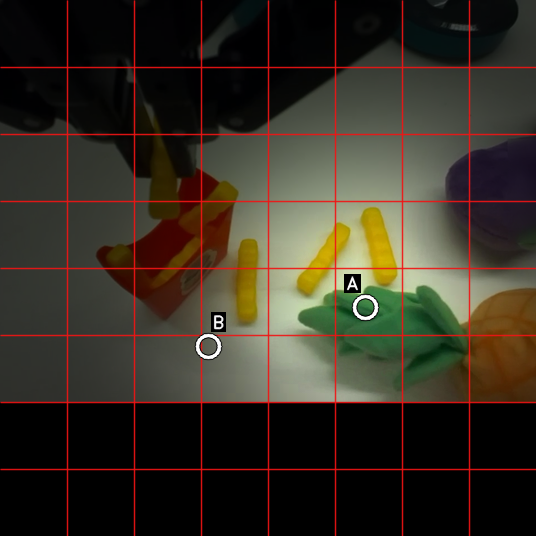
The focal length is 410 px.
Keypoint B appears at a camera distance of 244 mm.
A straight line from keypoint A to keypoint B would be 95 mm long.
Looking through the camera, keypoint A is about 219 mm away.
